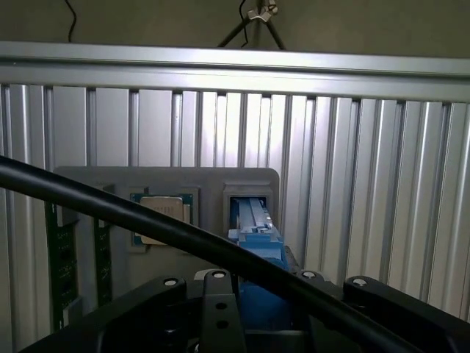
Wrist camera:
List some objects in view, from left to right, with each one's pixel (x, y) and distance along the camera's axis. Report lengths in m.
- green RAM module: [61, 240], 0.252 m
- green RAM module: [101, 230], 0.253 m
- black tripod: [264, 13], 0.680 m

